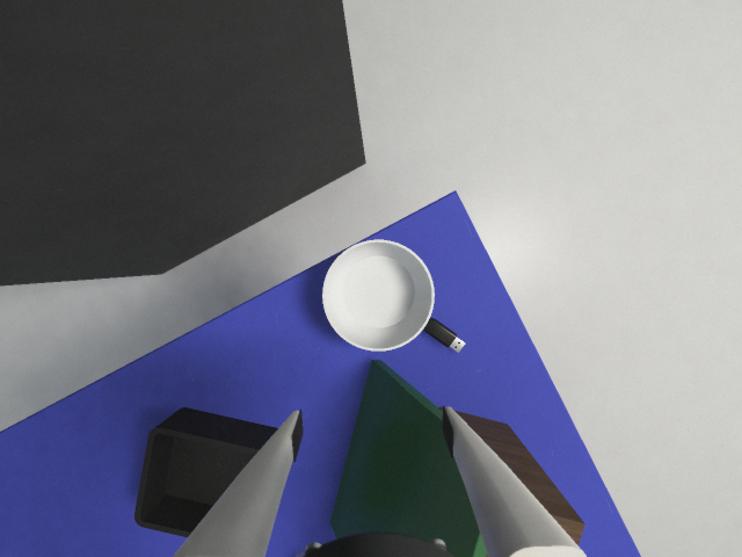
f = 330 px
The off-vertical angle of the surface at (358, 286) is 90 degrees.
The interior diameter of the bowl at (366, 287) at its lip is 9.5 cm.
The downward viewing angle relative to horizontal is 86 degrees.
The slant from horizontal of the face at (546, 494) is 90 degrees.
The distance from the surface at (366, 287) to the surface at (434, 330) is 7.8 cm.
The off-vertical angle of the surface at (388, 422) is 29 degrees.
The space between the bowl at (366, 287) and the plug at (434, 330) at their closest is 1.3 cm.
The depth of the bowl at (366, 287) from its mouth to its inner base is 3.3 cm.
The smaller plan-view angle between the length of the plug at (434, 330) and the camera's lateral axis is 35 degrees.
